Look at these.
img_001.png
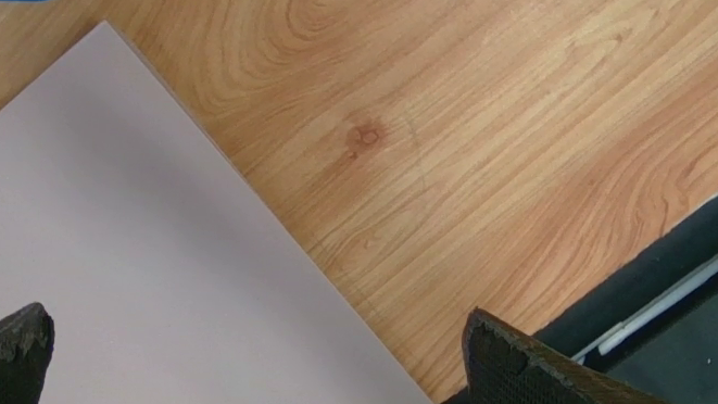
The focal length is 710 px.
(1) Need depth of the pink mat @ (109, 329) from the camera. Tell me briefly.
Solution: Roughly 27cm.
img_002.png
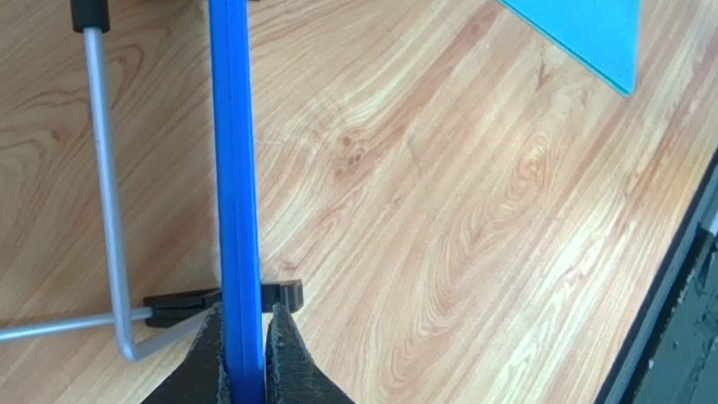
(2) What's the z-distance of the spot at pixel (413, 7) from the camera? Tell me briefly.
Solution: 43cm, roughly.
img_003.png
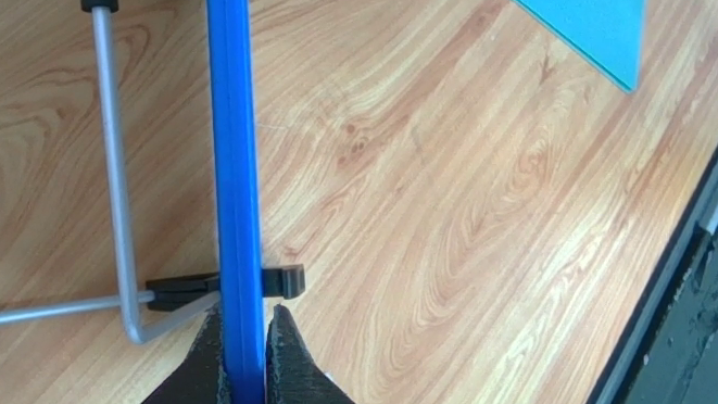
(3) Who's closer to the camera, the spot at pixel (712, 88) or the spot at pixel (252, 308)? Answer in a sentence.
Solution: I'd say the spot at pixel (252, 308).
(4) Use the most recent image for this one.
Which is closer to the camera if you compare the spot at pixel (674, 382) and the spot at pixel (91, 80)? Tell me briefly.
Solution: the spot at pixel (91, 80)
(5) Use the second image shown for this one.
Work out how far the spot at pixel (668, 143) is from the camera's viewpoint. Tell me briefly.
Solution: Looks like 64cm.
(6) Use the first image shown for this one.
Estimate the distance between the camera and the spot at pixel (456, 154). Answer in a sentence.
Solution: I'd estimate 28cm.
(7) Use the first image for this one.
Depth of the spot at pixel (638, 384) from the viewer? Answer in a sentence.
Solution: The depth is 33cm.
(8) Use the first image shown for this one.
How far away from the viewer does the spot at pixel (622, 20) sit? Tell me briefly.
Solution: Roughly 28cm.
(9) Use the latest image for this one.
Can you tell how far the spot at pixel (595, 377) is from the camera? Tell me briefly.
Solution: Approximately 54cm.
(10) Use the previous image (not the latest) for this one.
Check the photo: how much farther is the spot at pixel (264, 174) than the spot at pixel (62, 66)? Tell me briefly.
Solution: About 7cm.
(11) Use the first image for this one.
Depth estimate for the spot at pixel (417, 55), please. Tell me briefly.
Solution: Estimated at 27cm.
